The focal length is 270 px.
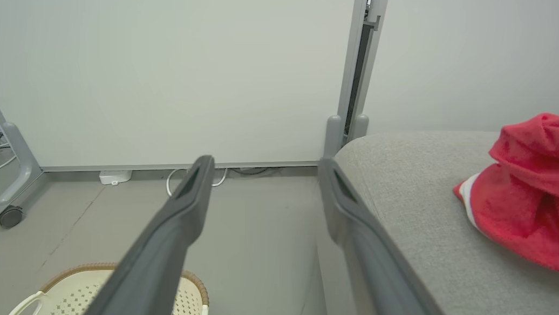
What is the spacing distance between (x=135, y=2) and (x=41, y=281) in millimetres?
684

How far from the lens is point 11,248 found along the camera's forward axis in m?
0.641

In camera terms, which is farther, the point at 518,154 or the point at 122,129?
the point at 122,129

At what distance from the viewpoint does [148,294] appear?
58 mm

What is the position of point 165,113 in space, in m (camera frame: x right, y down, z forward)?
(-0.322, -0.124, 0.726)

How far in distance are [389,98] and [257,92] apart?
1.215 ft

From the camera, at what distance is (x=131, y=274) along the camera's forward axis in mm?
60

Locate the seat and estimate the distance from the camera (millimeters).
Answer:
(410, 218), 310 millimeters

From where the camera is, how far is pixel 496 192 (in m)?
0.256

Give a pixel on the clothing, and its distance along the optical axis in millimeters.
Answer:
(545, 195), 230 millimeters

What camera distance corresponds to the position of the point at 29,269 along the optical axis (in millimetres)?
602

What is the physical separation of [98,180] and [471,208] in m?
1.015

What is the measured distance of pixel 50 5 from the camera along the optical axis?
54.6 cm

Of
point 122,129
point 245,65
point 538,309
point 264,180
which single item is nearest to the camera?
point 538,309

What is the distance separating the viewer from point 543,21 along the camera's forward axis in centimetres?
62.4

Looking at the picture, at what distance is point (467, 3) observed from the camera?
0.600 m

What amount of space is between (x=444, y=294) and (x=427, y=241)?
0.056m

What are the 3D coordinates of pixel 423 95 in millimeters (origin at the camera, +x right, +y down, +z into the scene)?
(402, -173, 743)

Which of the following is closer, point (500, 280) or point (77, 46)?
point (500, 280)
